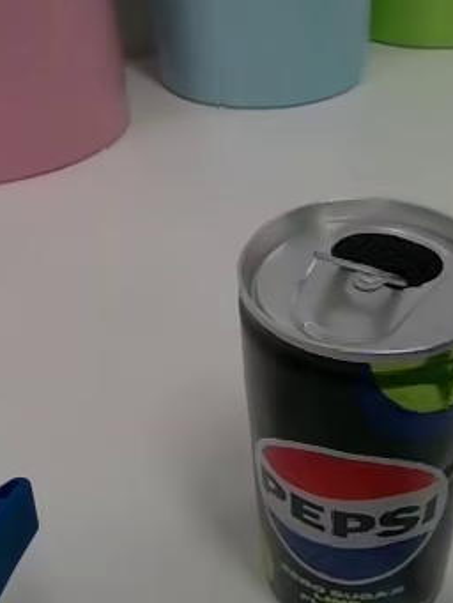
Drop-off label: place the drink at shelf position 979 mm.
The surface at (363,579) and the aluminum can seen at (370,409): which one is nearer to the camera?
The aluminum can seen at (370,409)

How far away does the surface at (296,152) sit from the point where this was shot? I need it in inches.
15.7 inches

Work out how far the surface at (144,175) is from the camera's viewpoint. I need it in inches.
15.4 inches

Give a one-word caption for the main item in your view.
Pepsi

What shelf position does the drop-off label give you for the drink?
979 mm

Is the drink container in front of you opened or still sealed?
Opened

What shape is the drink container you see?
Cylindrical

